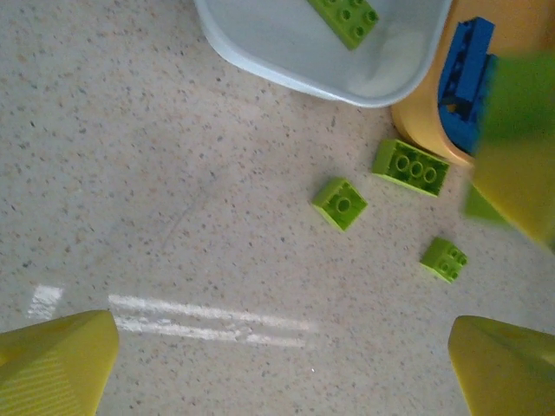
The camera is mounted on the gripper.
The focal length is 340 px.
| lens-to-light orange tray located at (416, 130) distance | 26.2 cm |
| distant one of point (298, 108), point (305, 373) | point (305, 373) |
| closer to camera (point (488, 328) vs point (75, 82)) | point (488, 328) |
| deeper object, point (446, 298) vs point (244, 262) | point (446, 298) |
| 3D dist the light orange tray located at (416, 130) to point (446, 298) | 19.7 cm |
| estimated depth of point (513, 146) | 11.7 cm |
